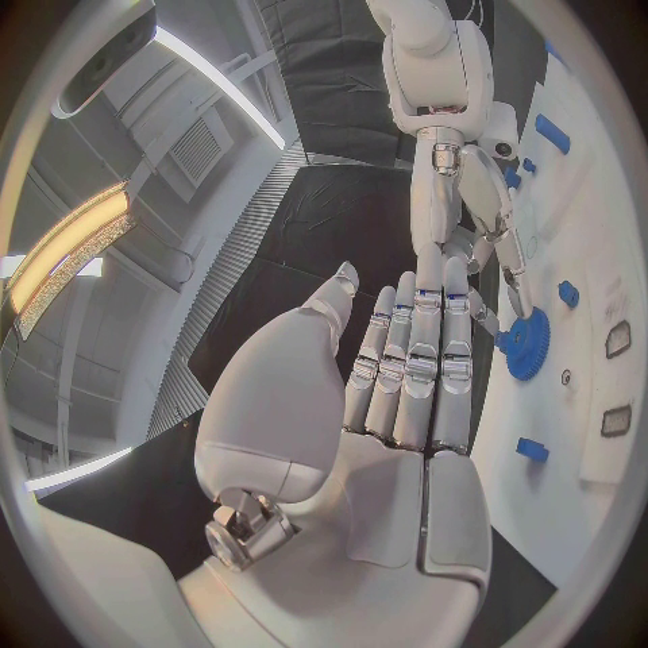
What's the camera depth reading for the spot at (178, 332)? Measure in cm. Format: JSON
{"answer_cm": 131.6}
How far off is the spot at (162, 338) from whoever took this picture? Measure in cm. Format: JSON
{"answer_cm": 127.0}
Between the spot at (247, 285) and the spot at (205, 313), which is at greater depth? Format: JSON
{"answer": "spot at (205, 313)"}
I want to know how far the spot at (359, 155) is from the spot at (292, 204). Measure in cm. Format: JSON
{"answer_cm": 55.3}
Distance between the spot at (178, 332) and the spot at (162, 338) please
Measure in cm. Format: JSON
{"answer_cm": 18.8}
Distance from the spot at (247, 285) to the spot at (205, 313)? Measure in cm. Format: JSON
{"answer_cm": 49.7}
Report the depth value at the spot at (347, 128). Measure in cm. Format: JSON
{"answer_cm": 95.9}
